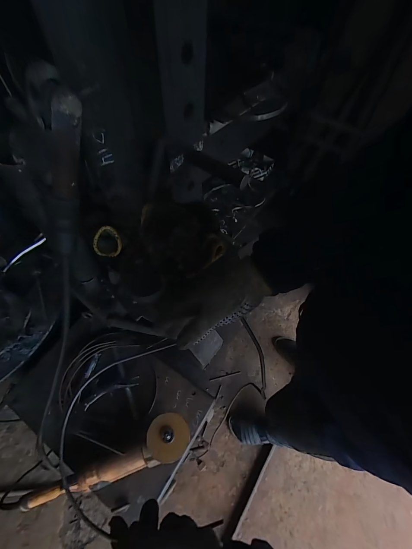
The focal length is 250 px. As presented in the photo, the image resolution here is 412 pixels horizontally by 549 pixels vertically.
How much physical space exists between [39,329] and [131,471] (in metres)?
0.373

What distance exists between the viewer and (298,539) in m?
0.925

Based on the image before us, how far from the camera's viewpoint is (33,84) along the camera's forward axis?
0.181 m

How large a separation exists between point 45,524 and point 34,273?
3.345 feet

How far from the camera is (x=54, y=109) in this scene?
0.611 ft

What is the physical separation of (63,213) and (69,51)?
0.913 ft

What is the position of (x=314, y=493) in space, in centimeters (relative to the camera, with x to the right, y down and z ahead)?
(43.1, 87.5, 101.0)

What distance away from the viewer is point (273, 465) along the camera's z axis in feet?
3.343

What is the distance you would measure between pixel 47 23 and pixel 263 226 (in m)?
0.954

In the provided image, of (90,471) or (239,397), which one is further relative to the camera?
(239,397)

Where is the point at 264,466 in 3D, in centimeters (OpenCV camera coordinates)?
(23.3, 76.4, 100.9)

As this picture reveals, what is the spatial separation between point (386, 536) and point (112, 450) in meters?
1.156

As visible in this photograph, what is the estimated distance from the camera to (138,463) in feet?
1.854

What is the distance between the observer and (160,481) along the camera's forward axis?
1.955ft

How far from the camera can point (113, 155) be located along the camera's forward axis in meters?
0.514

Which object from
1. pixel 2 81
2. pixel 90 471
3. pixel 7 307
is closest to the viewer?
pixel 7 307

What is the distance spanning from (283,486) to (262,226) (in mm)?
1077

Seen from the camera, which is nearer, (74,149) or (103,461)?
(74,149)

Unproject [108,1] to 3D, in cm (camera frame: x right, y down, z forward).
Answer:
(-15.2, -42.4, 39.4)

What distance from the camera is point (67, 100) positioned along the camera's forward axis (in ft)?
0.602

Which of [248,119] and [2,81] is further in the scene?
[2,81]

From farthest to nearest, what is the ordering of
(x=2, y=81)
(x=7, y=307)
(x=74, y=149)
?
1. (x=2, y=81)
2. (x=7, y=307)
3. (x=74, y=149)

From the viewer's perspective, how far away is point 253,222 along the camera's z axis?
117.1cm
